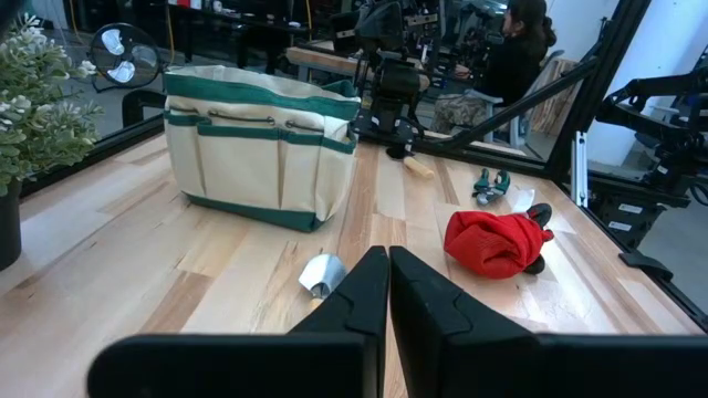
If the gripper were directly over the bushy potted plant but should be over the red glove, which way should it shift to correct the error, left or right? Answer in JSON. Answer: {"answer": "right"}
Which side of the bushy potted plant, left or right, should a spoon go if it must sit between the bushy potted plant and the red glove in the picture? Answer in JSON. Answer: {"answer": "right"}
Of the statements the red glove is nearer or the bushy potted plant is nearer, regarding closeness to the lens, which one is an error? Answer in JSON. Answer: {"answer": "the red glove is nearer"}
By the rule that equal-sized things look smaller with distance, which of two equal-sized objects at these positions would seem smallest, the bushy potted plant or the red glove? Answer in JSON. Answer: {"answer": "the red glove"}
